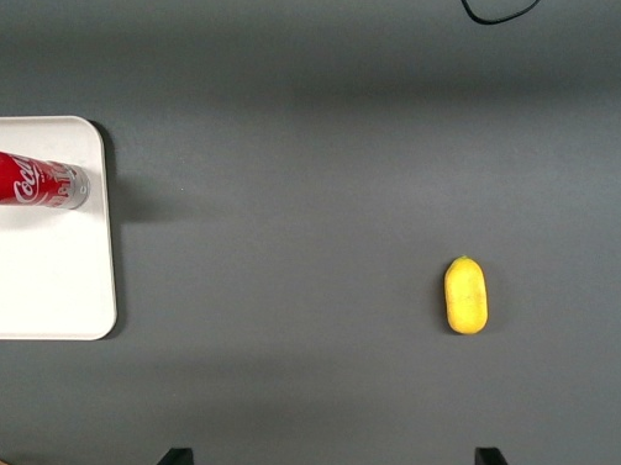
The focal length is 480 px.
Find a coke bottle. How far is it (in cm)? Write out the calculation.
Position in the image: (24, 181)
Edges: (21, 204), (24, 156)
Size in the image = sqrt((24 - 21)^2 + (204 - 156)^2) = 48 px
Actual size: about 5.0 cm
Depth = focal length * actual size / size in the image = 480 * 5.0 / 48 = 50.0 cm
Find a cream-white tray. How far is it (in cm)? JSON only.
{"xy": [32, 281], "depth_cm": 58.5}
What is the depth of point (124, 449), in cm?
61.0
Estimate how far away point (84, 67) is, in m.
0.548
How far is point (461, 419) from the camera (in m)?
0.587
